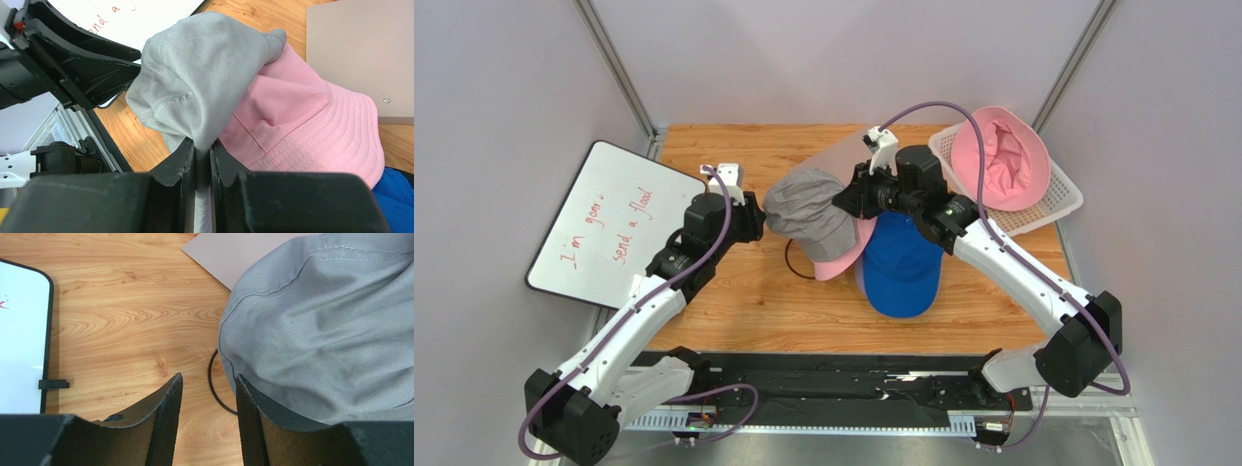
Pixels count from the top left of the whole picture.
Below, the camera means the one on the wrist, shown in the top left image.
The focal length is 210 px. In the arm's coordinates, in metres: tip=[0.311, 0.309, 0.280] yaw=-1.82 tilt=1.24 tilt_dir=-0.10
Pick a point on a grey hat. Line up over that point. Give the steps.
Grey hat: at (204, 73)
Spot straight below the gripper: (203, 139)
Offset right in the picture ≈ 0.015 m
Offset up in the picture ≈ 0.033 m
Picture right, in the arm's axes = (cos(yaw), sin(yaw)) = (cos(-1.82), sin(-1.82)) = (-0.247, -0.969)
Picture up, in the arm's axes = (-sin(yaw), cos(yaw)) = (0.969, -0.247)
Move = offset right * picture right + offset up * picture up = 0.015 * (-0.247, -0.969) + 0.033 * (0.969, -0.247) = (0.028, -0.023) m
New position = tip + move = (0.311, 0.309) + (0.028, -0.023) = (0.339, 0.286) m
Distance to move = sqrt(0.028^2 + (-0.023)^2) = 0.036 m
Lined up already (within 0.02 m)? 0.036 >= 0.02, so no
